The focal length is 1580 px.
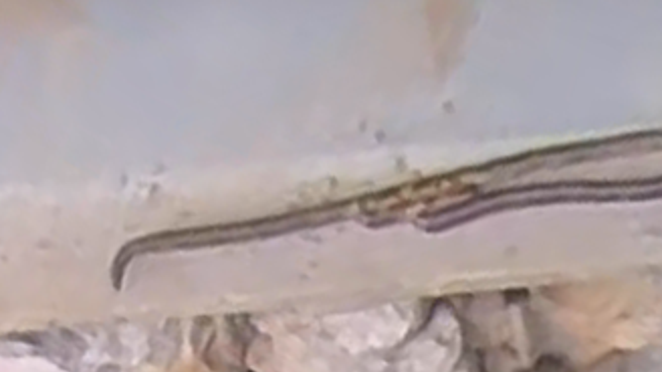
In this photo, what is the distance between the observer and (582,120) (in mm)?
730

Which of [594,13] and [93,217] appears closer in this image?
[594,13]

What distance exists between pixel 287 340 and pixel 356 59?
190 mm

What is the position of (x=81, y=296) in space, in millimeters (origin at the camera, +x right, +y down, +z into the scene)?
(-112, 50, 731)

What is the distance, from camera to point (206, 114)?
729 mm

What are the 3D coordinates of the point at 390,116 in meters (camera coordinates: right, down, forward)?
(0.027, -0.032, 0.722)

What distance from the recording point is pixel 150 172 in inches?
29.63

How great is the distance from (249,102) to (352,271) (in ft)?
0.293

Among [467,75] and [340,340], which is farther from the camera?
[340,340]

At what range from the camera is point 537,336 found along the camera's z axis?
82.2 cm

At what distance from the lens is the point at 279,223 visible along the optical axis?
2.417 ft

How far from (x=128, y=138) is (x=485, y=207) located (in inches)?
6.60

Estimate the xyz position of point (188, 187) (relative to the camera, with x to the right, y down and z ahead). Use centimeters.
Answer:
(-6.7, 0.0, 75.8)

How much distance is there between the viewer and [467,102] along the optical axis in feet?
2.354

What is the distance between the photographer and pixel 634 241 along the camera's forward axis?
2.272ft

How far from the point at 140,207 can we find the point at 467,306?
176 mm

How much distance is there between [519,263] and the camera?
701mm

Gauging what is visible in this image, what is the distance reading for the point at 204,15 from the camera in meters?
0.687

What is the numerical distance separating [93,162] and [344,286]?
132 mm

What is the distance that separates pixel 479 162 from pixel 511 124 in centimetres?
2.4
